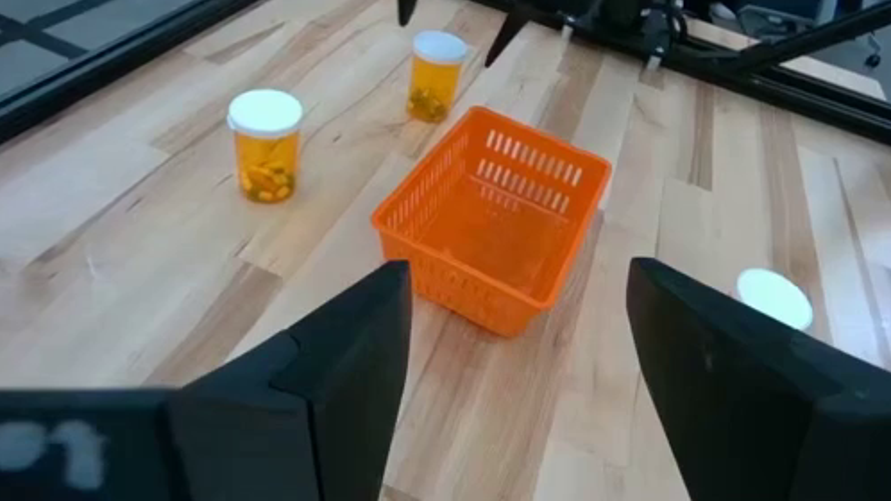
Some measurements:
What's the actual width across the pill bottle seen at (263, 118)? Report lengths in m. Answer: Around 0.038m across.
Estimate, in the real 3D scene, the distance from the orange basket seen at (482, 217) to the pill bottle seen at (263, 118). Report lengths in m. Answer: Looks like 0.167m.
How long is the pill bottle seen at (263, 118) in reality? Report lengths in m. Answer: around 0.075m
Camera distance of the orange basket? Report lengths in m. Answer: The camera is 0.431m from the orange basket.
